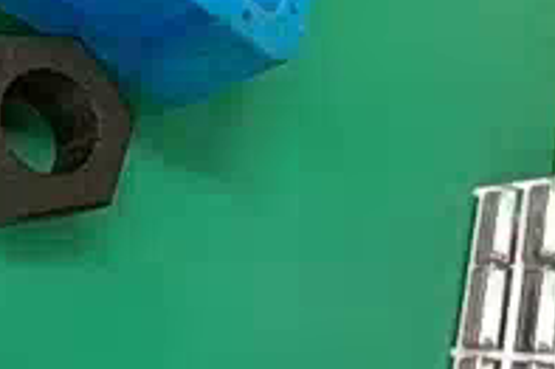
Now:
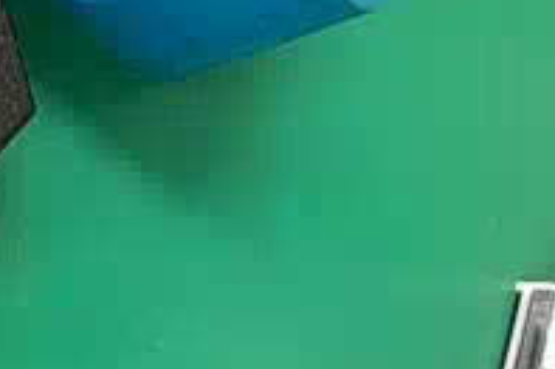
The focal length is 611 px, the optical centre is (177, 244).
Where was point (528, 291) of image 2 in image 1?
[482, 194]
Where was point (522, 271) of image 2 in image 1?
[479, 178]
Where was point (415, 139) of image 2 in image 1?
[369, 96]
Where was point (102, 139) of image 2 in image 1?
[149, 147]
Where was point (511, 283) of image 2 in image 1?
[470, 189]
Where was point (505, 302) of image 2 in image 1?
[469, 204]
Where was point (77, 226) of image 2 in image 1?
[143, 204]
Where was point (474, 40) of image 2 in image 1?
[410, 7]
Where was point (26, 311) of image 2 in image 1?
[124, 259]
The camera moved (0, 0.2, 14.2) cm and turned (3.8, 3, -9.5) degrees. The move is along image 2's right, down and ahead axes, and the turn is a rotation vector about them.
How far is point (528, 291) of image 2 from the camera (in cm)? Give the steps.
In image 1: (482, 194)
Lens distortion: small
Without the rotation = (482, 194) rotated by (-3.8, -3, 9.5) degrees = (444, 282)
Parallax in x = 444 - 528 = -84 px
Pixels from centre = 444 - 177 = 267 px
Depth = (focal length * move right - pixels from centre * move ahead) / parallax = (611 * 0 - 267 * 14.2) / (-84) = (0 - 3791.4) / (-84) = -3791.4 / (-84) = 45.1 cm
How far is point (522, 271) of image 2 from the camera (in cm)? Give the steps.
In image 1: (479, 178)
Lens distortion: small
Without the rotation = (479, 178) rotated by (-3.8, -3, 9.5) degrees = (443, 266)
Parallax in x = 443 - 522 = -79 px
Pixels from centre = 443 - 177 = 266 px
Depth = (focal length * move right - pixels from centre * move ahead) / parallax = (611 * 0 - 266 * 14.2) / (-79) = (0 - 3777.2) / (-79) = -3777.2 / (-79) = 47.8 cm
